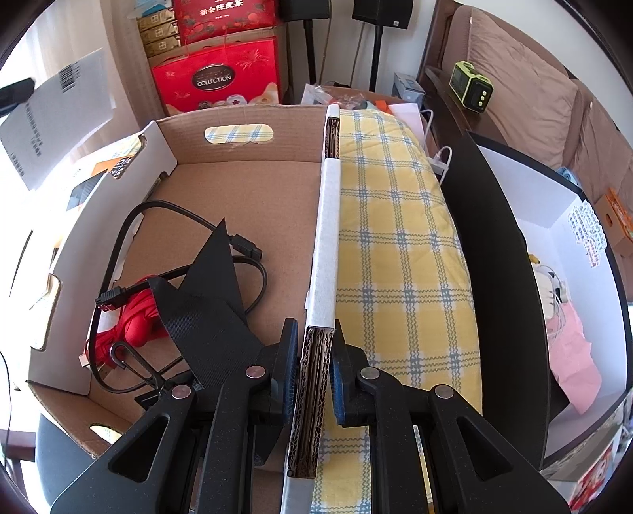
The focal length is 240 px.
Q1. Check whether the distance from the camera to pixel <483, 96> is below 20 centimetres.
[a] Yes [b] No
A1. [b]

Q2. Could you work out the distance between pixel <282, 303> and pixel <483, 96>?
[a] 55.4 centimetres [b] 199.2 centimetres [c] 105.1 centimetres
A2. [a]

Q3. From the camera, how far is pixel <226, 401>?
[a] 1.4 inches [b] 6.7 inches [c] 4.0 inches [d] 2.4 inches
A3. [d]

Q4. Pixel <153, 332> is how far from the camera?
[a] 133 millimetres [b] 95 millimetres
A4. [a]

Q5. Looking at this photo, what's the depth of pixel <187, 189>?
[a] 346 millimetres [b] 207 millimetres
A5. [b]

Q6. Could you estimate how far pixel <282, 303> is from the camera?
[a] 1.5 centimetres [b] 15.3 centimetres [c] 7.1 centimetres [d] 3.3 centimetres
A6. [b]

